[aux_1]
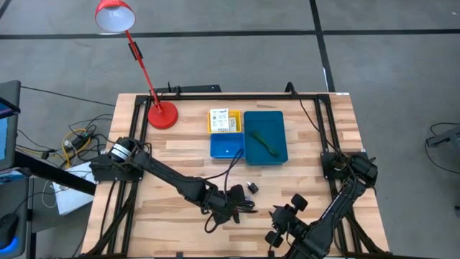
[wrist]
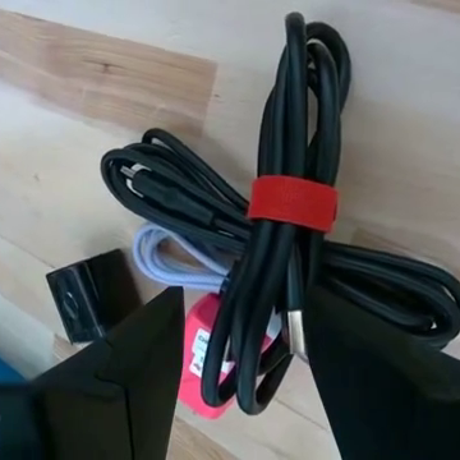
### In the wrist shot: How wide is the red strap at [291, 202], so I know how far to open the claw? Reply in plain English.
Looks like 1.4 cm.

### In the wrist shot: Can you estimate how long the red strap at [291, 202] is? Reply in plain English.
2.6 cm, roughly.

